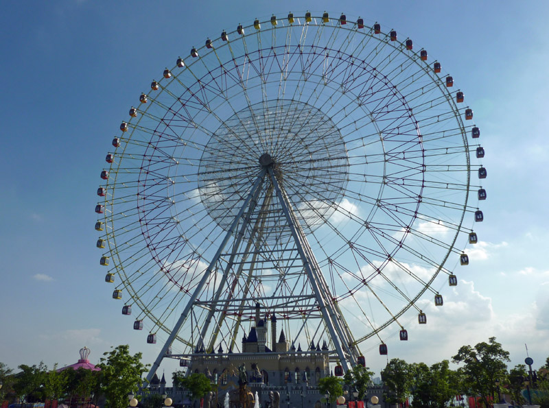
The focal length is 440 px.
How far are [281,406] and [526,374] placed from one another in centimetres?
2550

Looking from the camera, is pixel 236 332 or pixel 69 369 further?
pixel 69 369

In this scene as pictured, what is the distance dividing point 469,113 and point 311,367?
3438cm

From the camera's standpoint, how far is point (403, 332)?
41.1 meters

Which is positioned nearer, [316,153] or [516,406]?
[516,406]

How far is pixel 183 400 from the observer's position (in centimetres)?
4816

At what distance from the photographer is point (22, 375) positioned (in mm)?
78438

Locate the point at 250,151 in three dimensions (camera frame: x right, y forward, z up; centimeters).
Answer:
(-269, 4956, 592)

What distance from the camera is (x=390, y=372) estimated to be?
5119 cm

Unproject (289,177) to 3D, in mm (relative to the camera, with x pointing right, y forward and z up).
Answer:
(1734, 49031, 2929)

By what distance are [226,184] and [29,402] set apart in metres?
55.2

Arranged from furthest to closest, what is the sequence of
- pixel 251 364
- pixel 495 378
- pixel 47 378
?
pixel 47 378, pixel 251 364, pixel 495 378

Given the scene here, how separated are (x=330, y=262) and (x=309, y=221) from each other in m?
5.81

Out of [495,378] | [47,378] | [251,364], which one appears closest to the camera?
[495,378]

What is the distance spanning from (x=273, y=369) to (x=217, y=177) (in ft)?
78.1

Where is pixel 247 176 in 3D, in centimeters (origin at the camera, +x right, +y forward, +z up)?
(-309, 4969, 312)

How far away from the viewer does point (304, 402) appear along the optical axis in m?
45.8

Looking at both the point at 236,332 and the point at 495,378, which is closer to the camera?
the point at 495,378

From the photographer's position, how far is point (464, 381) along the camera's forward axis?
156ft

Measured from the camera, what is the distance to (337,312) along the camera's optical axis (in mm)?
48188

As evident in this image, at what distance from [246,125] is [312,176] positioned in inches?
383

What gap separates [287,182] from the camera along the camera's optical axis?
162 ft

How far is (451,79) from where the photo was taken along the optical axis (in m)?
43.7
